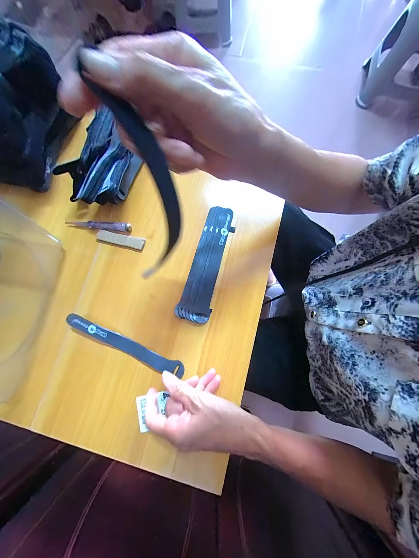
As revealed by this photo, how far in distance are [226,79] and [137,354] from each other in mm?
328

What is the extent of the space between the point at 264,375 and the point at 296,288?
223mm

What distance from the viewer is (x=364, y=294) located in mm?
236

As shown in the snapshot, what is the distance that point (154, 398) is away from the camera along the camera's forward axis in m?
0.259

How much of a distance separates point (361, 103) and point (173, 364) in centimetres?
140.4

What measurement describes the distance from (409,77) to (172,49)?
53.21 inches

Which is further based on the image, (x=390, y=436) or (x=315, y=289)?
(x=315, y=289)

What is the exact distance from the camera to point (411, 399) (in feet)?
0.545

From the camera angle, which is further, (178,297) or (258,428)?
(178,297)

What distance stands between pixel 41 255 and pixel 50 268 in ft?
0.089

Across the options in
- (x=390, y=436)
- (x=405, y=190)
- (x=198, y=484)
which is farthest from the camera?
(x=198, y=484)

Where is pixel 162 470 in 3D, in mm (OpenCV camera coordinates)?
(-69, 281, 275)

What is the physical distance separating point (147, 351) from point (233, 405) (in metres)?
0.151

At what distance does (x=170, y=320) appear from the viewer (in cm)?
31.2

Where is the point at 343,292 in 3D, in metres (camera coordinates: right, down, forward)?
(0.186, 0.019, 0.259)

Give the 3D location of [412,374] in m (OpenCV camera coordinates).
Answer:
(0.190, 0.089, 0.175)

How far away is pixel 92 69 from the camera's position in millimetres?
99

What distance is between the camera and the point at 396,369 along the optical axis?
18.7 centimetres

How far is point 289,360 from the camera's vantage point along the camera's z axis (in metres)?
0.432

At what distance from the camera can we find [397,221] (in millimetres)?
212

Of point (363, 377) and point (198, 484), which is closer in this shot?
point (363, 377)

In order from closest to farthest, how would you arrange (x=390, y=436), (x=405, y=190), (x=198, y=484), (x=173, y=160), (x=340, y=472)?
(x=173, y=160), (x=390, y=436), (x=405, y=190), (x=340, y=472), (x=198, y=484)

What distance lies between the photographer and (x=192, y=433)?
0.204 m
